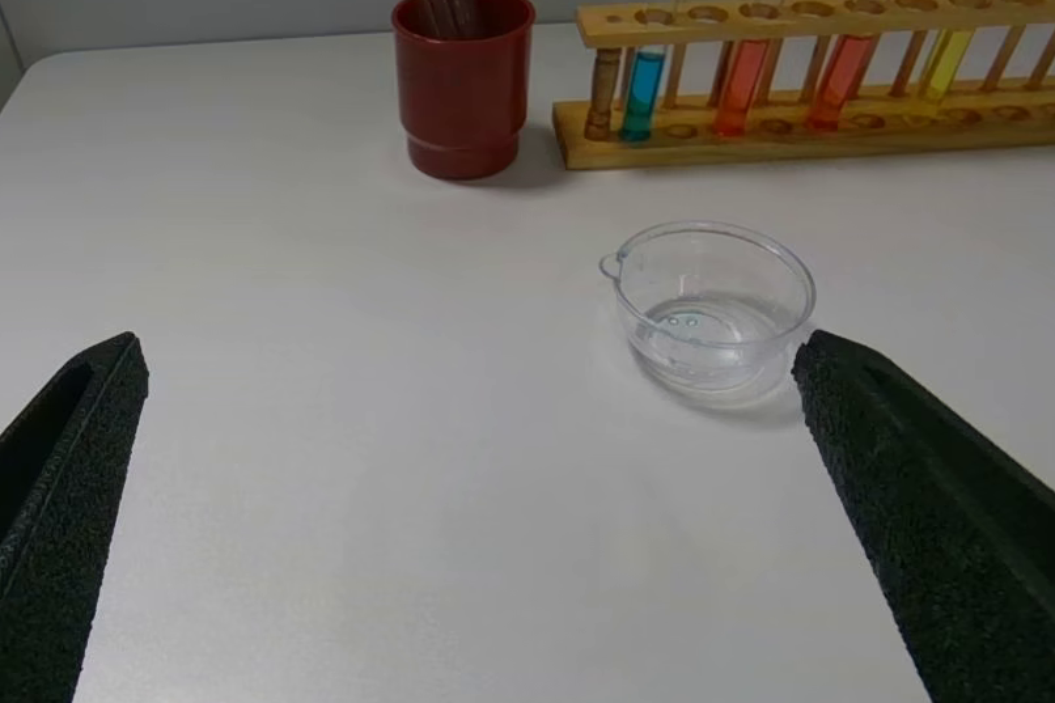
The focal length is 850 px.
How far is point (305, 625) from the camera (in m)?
0.310
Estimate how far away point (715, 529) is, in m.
0.330
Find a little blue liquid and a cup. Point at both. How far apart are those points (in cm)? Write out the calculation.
Little blue liquid: pixel (648, 60), depth ≈ 47.2 cm
Cup: pixel (462, 77), depth ≈ 46.4 cm
Difference in the image plane ≈ 10.6 cm
Depth difference = 47.2 - 46.4 = 0.8 cm
Straight-line distance = √(difference in the image plane² + depth difference²) = √(10.6² + 0.8²) = 10.6 cm
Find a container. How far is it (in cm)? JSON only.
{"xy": [712, 283], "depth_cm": 42.4}
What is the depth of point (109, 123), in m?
0.574
